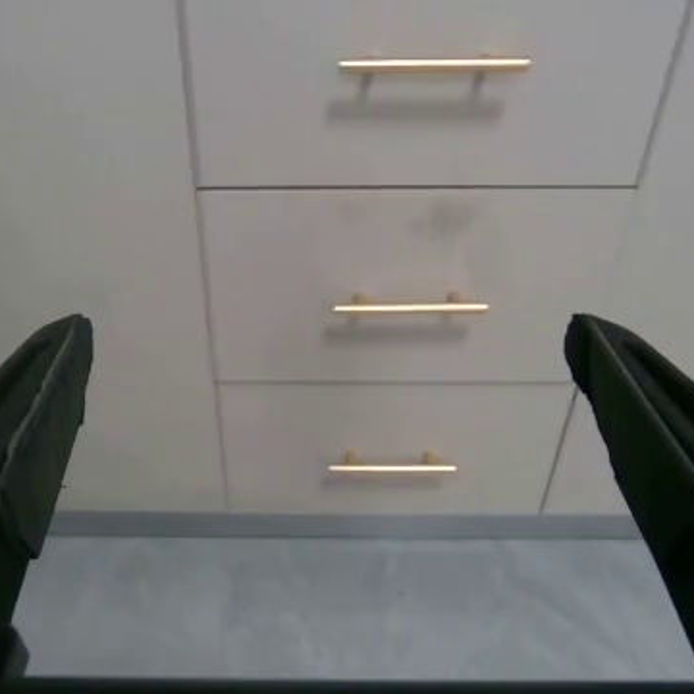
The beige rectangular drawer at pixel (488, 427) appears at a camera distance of 73.1 centimeters.
